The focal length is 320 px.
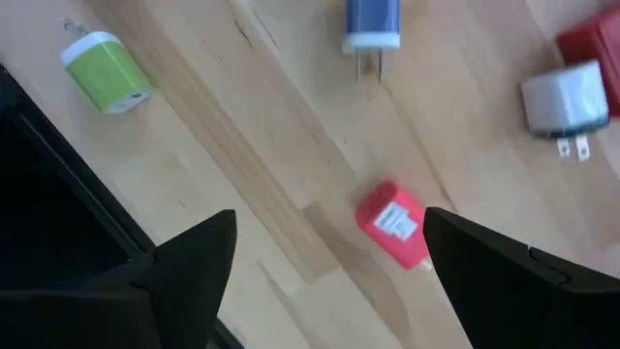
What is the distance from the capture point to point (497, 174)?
0.647 feet

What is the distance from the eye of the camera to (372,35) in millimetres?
154

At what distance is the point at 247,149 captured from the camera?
19.9 cm

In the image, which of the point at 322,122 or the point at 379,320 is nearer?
the point at 322,122

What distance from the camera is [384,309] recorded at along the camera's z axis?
22.1cm

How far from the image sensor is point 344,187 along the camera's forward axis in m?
0.202

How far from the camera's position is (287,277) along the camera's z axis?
21.8 centimetres

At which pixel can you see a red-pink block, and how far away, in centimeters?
[393,223], 17.2 centimeters

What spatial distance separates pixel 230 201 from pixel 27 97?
14.0 centimetres

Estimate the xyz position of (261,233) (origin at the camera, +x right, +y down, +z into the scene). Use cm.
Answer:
(-3.2, 4.0, 21.1)

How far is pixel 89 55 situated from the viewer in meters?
0.161

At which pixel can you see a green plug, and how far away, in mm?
[107,71], 164 mm

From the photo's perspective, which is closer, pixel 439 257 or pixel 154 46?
pixel 439 257

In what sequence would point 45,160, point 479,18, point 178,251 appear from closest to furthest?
point 178,251 → point 479,18 → point 45,160

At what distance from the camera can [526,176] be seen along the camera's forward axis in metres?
0.197

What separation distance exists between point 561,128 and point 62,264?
0.326m

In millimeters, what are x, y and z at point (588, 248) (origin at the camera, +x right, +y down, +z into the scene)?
(185, 50, 206)

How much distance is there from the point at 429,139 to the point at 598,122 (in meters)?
0.081

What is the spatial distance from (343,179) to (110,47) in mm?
149
